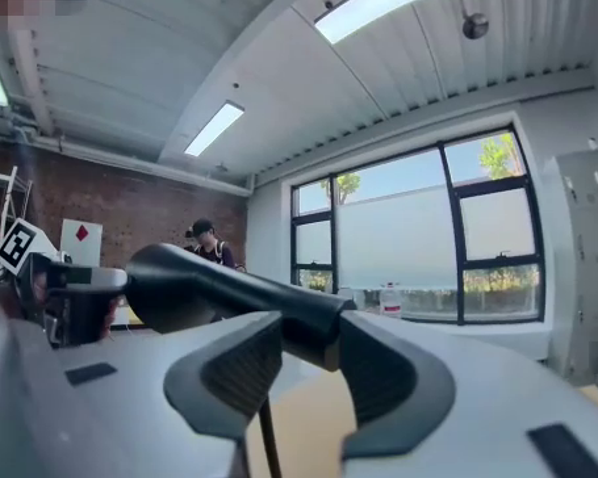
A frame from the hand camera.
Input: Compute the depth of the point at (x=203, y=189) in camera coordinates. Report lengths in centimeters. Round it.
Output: The depth is 355 cm.
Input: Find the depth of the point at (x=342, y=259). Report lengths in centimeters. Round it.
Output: 294 cm from the camera.
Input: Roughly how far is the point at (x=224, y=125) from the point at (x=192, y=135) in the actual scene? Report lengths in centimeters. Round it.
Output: 111 cm
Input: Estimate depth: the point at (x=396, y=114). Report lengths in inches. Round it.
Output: 78 in.
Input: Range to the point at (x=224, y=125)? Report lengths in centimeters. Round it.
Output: Depth: 175 cm.
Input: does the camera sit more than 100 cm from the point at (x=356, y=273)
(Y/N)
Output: Y.
